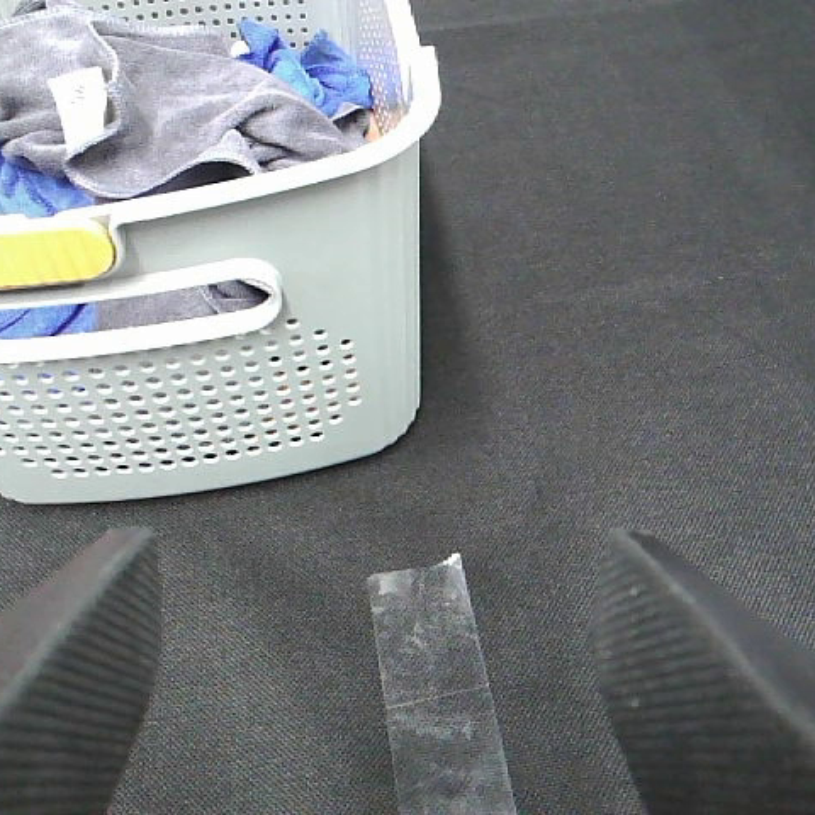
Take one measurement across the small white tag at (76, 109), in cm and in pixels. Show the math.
Actual size ≈ 2.5 cm
Endpoints: (60, 114), (106, 101)
Size in pixels = √((106 - 60)² + (114 - 101)²) = 48 px
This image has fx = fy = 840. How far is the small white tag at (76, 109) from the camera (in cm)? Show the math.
Depth = focal length · actual size / size in pixels = 840 · 2.5 / 48 = 43.8 cm
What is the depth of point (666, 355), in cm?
46.1
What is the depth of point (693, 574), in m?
0.105
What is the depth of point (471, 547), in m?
0.394
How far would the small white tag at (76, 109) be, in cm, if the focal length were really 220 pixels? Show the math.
Depth = focal length · actual size / size in pixels = 220 · 2.5 / 48 = 11.5 cm
